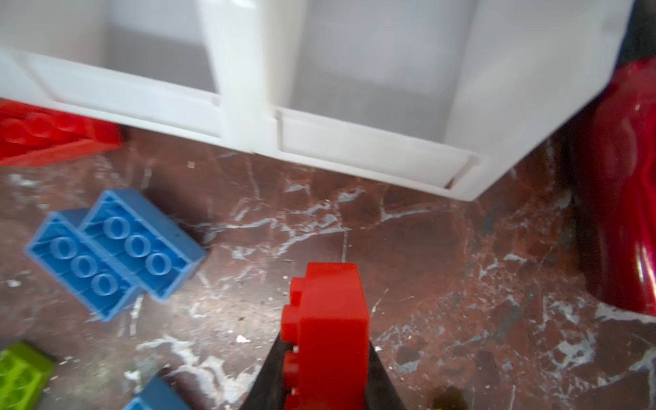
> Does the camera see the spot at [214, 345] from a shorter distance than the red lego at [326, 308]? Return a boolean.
False
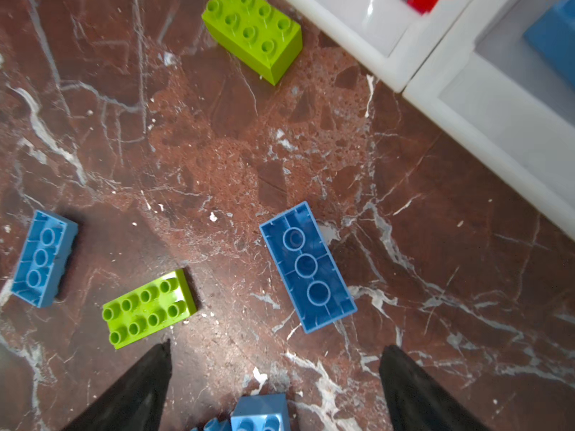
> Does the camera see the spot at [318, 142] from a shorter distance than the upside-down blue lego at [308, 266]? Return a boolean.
False
